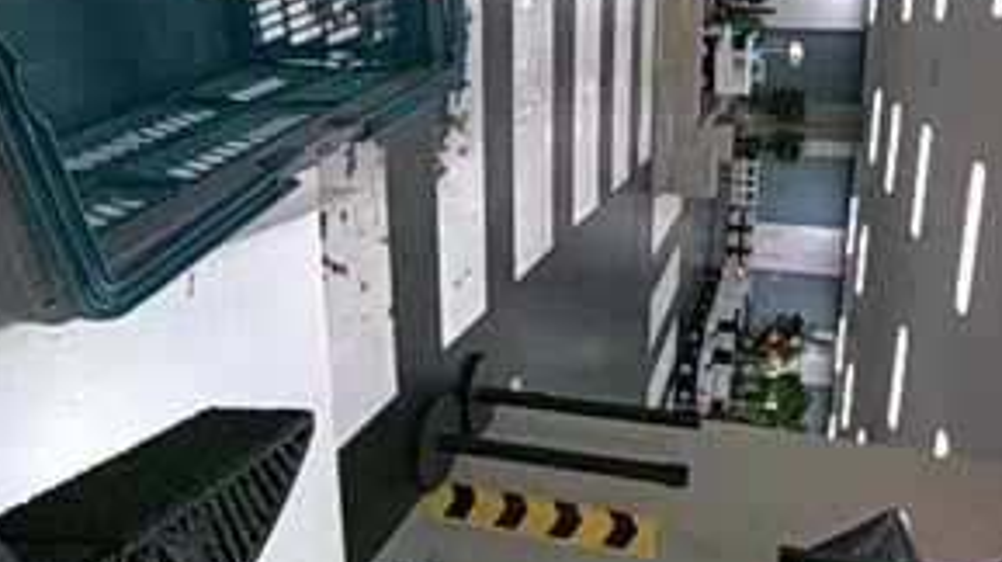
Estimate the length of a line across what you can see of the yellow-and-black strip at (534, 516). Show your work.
Physical span ≈ 78.0 cm
Opposite edges: (431, 497), (652, 538)
Span in pixels = √((652 - 431)² + (538 - 497)²) = 225 px
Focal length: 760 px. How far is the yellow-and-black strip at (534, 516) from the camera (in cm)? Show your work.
Depth = focal length × physical span / span in pixels = 760 × 78.0 / 225 = 263.5 cm
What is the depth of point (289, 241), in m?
0.57
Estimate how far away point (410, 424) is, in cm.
244.5
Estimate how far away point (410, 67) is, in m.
0.47
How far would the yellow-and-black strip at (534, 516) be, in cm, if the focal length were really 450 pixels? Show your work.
Depth = focal length × physical span / span in pixels = 450 × 78.0 / 225 = 156.0 cm
